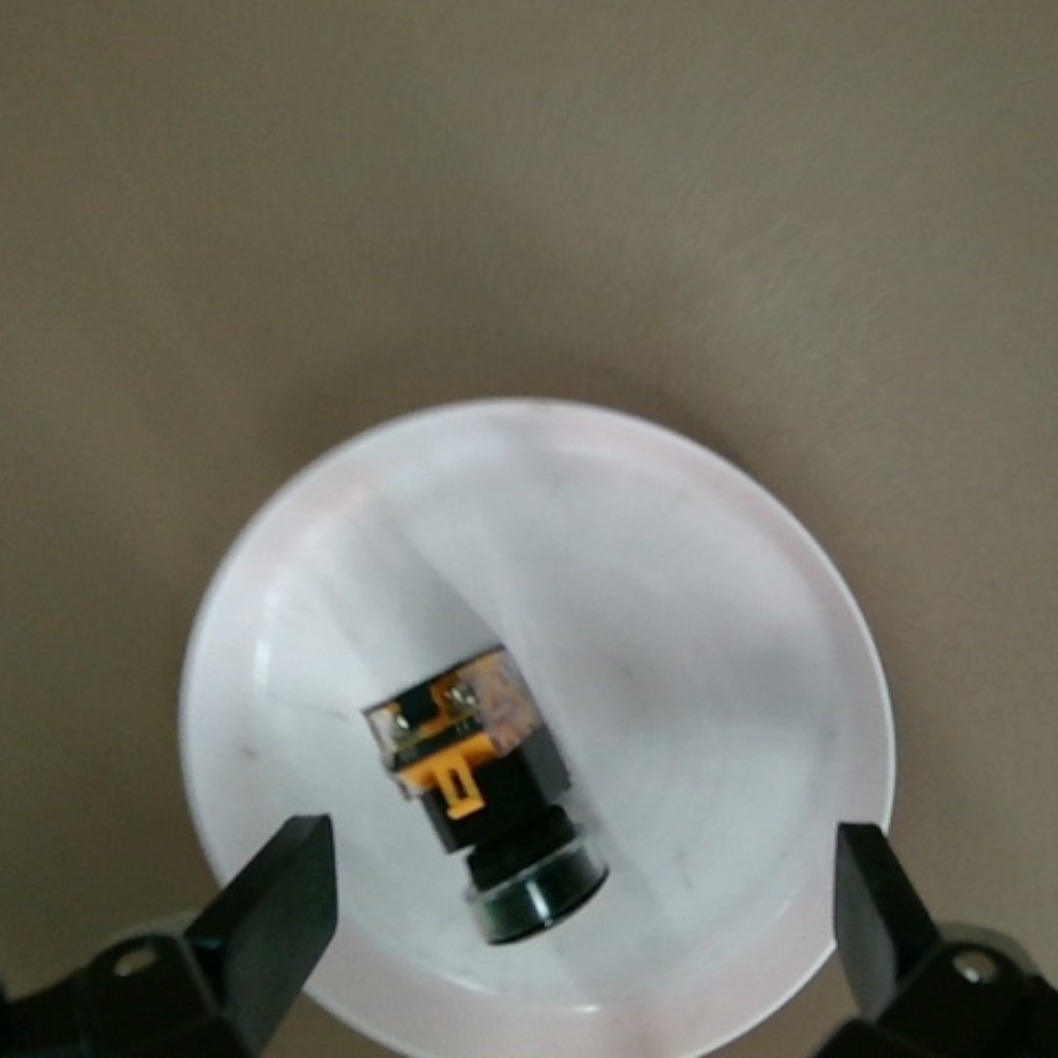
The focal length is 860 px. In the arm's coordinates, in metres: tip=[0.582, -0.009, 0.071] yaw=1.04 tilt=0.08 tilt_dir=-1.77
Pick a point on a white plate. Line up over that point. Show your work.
White plate: at (691, 640)
Going straight down, the gripper lands at: (626, 715)
Offset right in the picture ≈ 0.017 m
Offset up in the picture ≈ 0.022 m
Picture right, in the arm's axes = (cos(yaw), sin(yaw)) = (cos(1.04), sin(1.04)) = (0.506, 0.862)
Picture up, in the arm's axes = (-sin(yaw), cos(yaw)) = (-0.862, 0.506)
Move = offset right × picture right + offset up × picture up = 0.017 × (0.506, 0.862) + 0.022 × (-0.862, 0.506) = (-0.010, 0.026) m
Target = tip + move = (0.582, -0.009) + (-0.010, 0.026) = (0.572, 0.017) m
Length of the move = √((-0.010)² + 0.026²) = 0.028 m
Lined up before moving (within 0.02 m)? 0.028 ≥ 0.02, so no
